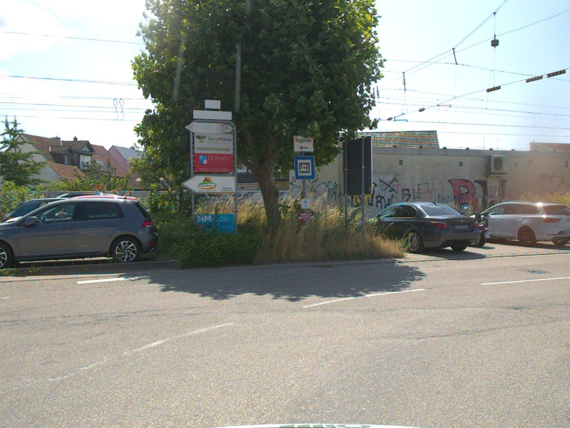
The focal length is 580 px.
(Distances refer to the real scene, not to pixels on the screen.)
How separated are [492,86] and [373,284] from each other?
67.2ft

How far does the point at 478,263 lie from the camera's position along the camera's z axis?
560 inches

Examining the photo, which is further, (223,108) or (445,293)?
(223,108)

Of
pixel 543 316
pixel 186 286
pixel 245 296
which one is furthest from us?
pixel 186 286

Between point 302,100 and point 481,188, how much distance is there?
14032 millimetres

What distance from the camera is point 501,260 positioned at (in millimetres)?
14835

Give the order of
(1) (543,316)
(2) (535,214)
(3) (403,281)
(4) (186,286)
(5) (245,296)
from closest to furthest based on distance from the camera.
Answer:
(1) (543,316)
(5) (245,296)
(4) (186,286)
(3) (403,281)
(2) (535,214)

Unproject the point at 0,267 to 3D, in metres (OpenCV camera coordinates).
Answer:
(-5.96, 1.07, 12.17)

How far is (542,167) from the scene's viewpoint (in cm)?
2653

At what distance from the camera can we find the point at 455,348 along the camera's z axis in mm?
6360

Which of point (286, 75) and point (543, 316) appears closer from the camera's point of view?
point (543, 316)

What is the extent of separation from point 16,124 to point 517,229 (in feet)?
147

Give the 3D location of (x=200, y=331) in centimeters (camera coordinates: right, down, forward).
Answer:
(-102, 136, 701)

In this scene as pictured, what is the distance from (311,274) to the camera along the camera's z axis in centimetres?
1218

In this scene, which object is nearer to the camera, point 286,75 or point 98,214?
point 98,214

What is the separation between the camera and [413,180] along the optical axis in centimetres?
2412

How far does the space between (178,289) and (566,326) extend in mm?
6284

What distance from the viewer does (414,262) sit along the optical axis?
1446 centimetres

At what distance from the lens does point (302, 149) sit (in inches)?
599

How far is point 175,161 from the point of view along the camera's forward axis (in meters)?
16.1

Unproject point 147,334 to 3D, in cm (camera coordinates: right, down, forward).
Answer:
(-164, 137, 689)

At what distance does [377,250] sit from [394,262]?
80cm

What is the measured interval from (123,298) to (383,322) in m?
4.36
